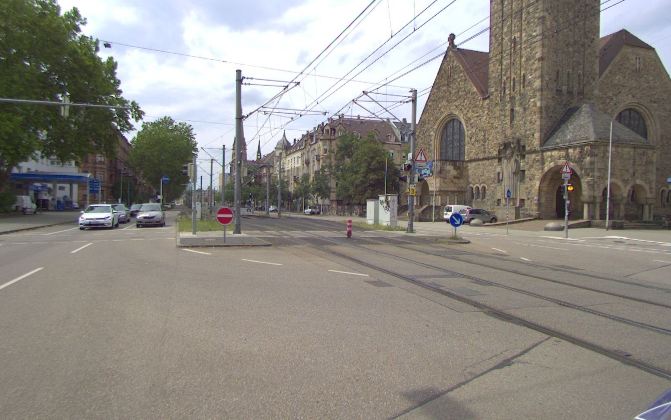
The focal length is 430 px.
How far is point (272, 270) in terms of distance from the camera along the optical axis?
9561mm

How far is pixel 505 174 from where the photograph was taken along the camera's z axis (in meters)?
44.6

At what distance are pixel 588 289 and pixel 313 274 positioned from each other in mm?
5069

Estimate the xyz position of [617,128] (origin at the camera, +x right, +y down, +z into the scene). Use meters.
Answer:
(23.58, -6.56, 37.93)

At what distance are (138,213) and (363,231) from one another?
14.1 meters

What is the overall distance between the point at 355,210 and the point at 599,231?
3724 centimetres

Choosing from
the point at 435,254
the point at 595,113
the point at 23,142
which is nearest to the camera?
the point at 435,254

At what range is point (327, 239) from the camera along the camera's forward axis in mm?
17927

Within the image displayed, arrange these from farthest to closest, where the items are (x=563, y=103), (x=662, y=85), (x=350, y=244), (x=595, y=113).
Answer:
(x=662, y=85), (x=563, y=103), (x=595, y=113), (x=350, y=244)

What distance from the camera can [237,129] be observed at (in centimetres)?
1988

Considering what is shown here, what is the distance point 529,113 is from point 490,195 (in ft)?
29.6

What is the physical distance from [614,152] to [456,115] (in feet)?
65.3

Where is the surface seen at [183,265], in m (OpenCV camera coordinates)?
(-3.68, 1.29, 10.15)

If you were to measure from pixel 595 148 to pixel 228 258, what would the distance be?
3475cm

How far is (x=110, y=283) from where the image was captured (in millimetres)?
7967

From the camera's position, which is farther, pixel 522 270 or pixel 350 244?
pixel 350 244

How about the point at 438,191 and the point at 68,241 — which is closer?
the point at 68,241

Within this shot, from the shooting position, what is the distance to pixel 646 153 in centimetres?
3767

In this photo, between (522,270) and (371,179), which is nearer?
(522,270)

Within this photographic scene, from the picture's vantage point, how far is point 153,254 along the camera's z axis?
1198 cm

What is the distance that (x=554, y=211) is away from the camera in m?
41.4

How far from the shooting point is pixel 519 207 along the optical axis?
1690 inches

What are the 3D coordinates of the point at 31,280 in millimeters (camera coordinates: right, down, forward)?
(-6079, 1359, 8198)
